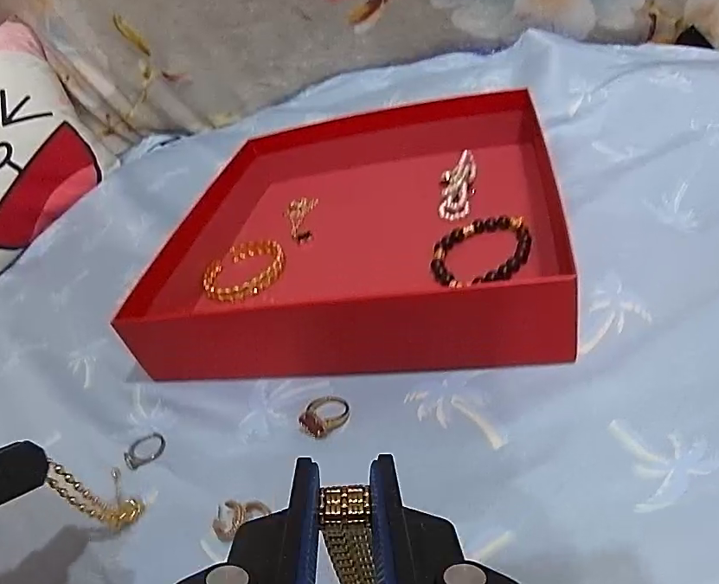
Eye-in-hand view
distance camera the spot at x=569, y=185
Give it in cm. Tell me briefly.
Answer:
34.5 cm, roughly.
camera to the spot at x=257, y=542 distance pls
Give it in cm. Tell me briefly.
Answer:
Close to 8.6 cm.
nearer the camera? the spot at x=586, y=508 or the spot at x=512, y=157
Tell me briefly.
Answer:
The spot at x=586, y=508 is closer to the camera.
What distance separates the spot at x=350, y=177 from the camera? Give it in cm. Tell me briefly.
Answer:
That's 43.9 cm.
